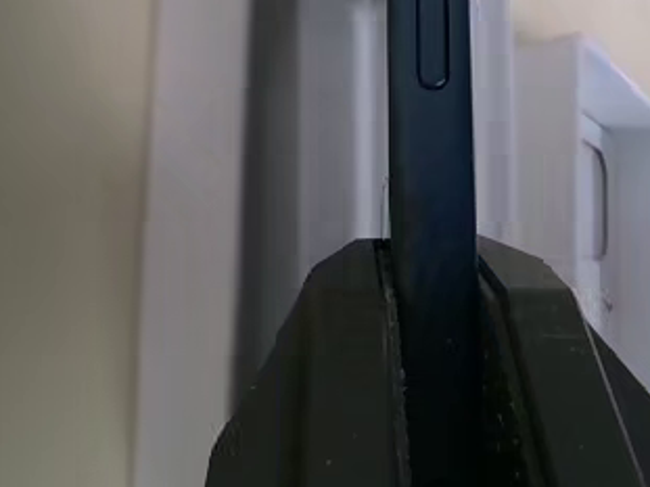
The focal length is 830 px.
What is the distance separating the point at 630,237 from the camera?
0.32 metres

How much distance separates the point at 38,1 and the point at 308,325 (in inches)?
2.94

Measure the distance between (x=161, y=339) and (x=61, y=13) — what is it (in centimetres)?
5.3

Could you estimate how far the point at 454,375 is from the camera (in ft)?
0.25

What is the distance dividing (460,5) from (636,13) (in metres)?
0.32

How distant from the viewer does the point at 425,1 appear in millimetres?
80

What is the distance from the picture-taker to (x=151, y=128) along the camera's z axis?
0.14 m

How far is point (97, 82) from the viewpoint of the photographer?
0.13 metres

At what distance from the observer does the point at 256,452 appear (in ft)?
0.22

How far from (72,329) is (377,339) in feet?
0.22

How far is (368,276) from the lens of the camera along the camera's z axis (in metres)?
0.08

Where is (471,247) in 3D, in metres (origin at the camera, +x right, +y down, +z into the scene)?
(0.014, 0.000, 0.079)

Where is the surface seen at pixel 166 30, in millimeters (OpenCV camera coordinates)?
(-27, -36, 137)

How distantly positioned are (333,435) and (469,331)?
20 mm

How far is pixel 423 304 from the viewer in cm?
7.8

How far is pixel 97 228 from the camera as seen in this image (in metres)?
0.13

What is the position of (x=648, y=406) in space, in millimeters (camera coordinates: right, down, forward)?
(27, 13, 68)

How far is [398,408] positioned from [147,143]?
0.08m
